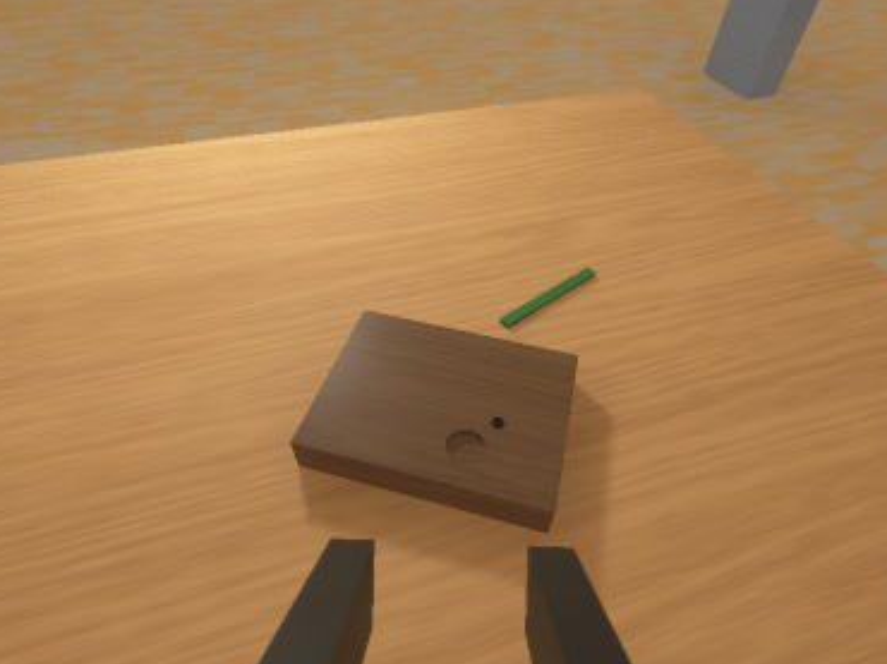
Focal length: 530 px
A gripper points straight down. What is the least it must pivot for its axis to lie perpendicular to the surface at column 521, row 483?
0 deg
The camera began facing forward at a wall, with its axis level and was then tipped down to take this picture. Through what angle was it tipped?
46 deg
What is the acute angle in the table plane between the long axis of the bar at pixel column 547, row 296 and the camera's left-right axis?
38 deg
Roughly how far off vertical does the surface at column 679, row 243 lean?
90 deg
